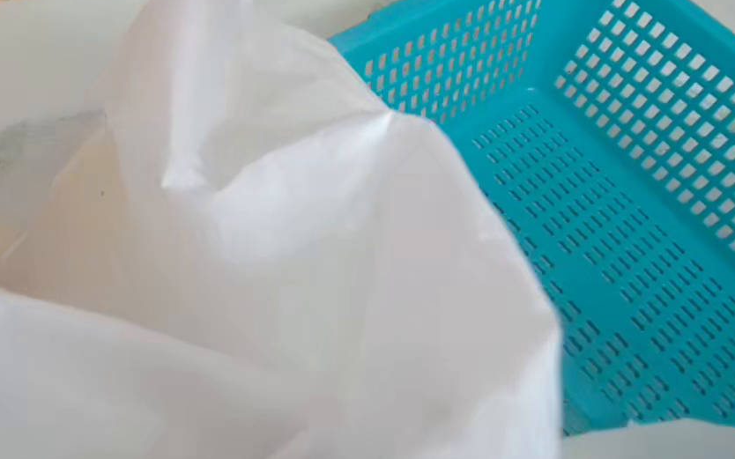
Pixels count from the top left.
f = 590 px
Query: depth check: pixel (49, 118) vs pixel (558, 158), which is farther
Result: Pixel (558, 158).
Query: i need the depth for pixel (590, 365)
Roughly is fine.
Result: Roughly 38 centimetres.
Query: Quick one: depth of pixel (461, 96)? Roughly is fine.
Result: Roughly 43 centimetres.
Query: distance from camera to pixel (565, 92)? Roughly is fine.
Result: Roughly 47 centimetres.
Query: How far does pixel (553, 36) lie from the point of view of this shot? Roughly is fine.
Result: Roughly 45 centimetres.
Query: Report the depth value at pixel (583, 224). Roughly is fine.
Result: Roughly 43 centimetres.
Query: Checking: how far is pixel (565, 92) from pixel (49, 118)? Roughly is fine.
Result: Roughly 38 centimetres.
